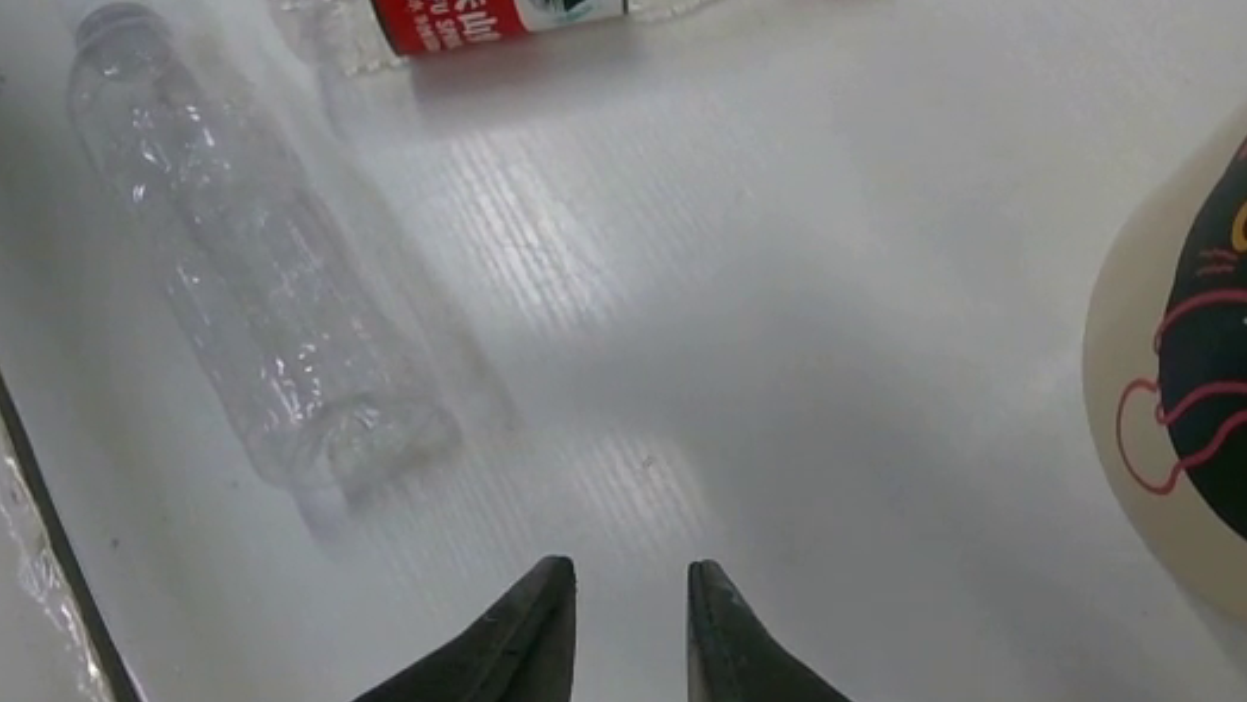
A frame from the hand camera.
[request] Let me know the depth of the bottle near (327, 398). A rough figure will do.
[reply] about 0.34 m
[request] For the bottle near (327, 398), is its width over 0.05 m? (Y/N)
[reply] Y
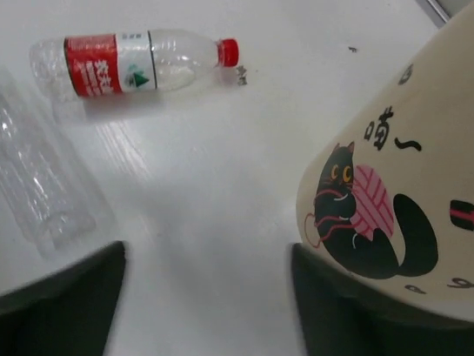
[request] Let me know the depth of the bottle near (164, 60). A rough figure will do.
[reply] about 0.38 m
